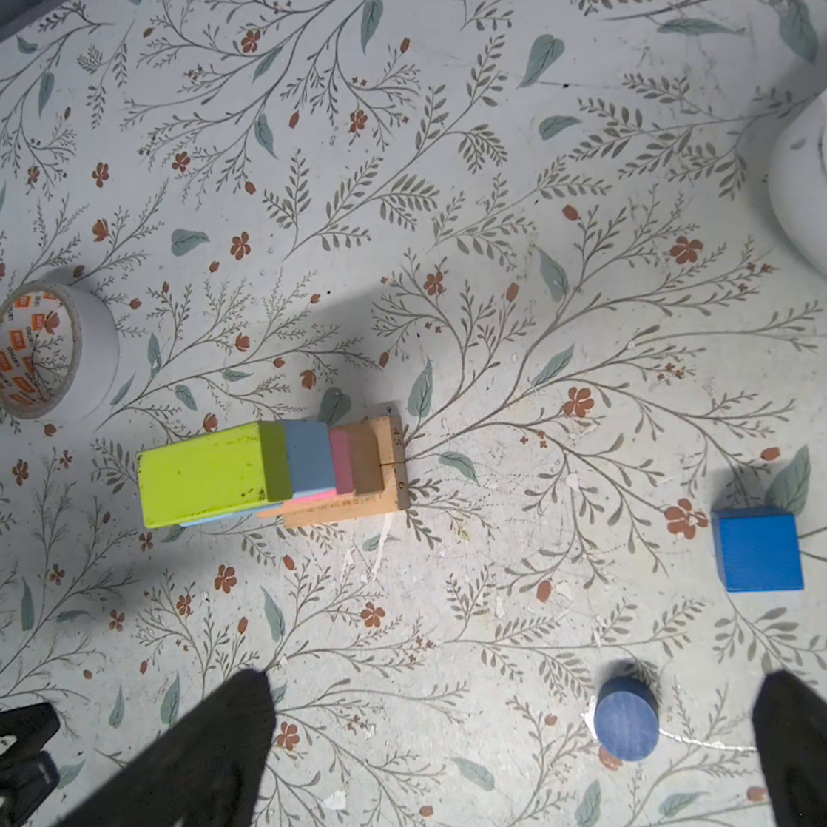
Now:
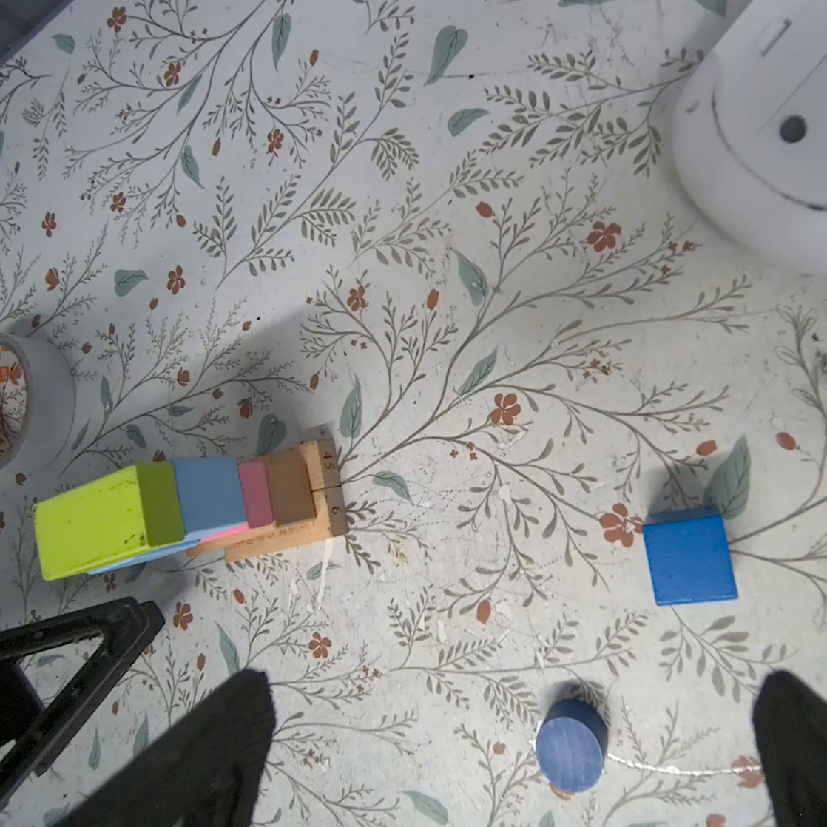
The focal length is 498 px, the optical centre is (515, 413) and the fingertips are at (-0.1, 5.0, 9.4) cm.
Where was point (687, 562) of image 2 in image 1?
[760, 554]
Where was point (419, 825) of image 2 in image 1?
[464, 790]
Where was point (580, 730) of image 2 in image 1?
[639, 704]
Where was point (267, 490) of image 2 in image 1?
[349, 459]
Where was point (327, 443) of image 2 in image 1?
[395, 420]
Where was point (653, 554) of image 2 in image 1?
[728, 544]
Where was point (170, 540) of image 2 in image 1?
[282, 497]
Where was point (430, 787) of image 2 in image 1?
[478, 755]
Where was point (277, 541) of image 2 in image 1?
[338, 511]
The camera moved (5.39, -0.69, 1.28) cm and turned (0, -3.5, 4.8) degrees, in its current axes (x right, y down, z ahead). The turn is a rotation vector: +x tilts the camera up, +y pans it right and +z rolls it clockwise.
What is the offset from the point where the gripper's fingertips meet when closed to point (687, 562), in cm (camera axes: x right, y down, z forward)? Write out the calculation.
Same point in image 1: (760, 554)
Lens distortion: small
Without the rotation = (760, 554) rotated by (0, 3.5, -4.8) degrees = (810, 536)
Parallax in x = 810 - 687 = 123 px
Pixels from centre = 810 - 515 = 295 px
Depth = (focal length * move right - pixels from centre * move ahead) / parallax = (498 * 5.39 - 295 * 1.28) / 123 = (2684.22 - 377.6) / 123 = 2306.62 / 123 = 18.8 cm
Right of the camera ≈ 6.5 cm
Down from the camera ≈ 5.2 cm
From the fingertips = (right, down, depth) - fingertips = (6.5, 5.2, 18.8) - (-0.1, 5.0, 9.4) = (6.6, 0.2, 9.4) cm
Would closing now pinch that exact spot? no
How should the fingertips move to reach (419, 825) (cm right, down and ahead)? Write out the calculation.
Same point in image 1: (464, 790)
Lens distortion: small
Without the rotation = (464, 790) rotated by (0, 3.5, -4.8) degrees = (526, 791)
Parallax in x = 526 - 419 = 107 px
Pixels from centre = 526 - 515 = 11 px
Depth = (focal length * move right - pixels from centre * move ahead) / parallax = (498 * 5.39 - 11 * 1.28) / 107 = (2684.22 - 14.08) / 107 = 2670.14 / 107 = 25.0 cm
Right of the camera ≈ -4.8 cm
Down from the camera ≈ 19.4 cm
From the fingertips = (right, down, depth) - fingertips = (-4.8, 19.4, 25.0) - (-0.1, 5.0, 9.4) = (-4.7, 14.4, 15.6) cm
Would closing now pinch that exact spot? no
